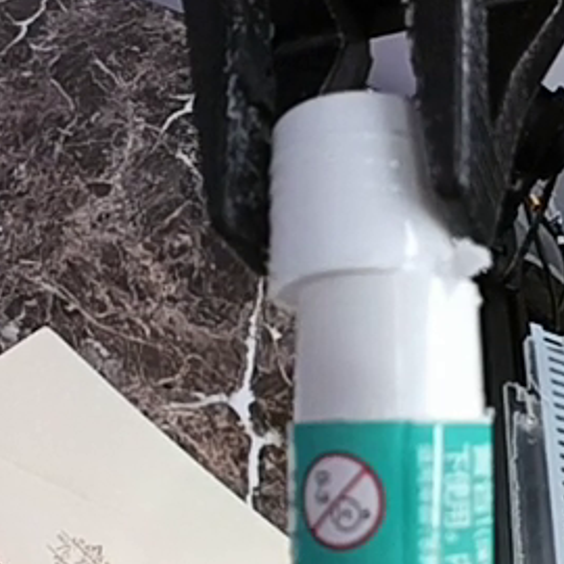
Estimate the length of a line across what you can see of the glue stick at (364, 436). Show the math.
True span: about 2.1 cm
Opposite edges: (290, 438), (488, 433)
Span in the image = sqrt((488 - 290)^2 + (438 - 433)^2) = 198 px
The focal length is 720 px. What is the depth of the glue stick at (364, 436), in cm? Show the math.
Depth = focal length * true span / span in the image = 720 * 2.1 / 198 = 7.6 cm
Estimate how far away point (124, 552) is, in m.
0.29
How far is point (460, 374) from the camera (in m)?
0.07
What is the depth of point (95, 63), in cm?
54.1
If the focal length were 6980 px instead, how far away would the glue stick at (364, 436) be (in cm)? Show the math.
Depth = focal length * true span / span in the image = 6980 * 2.1 / 198 = 74.0 cm
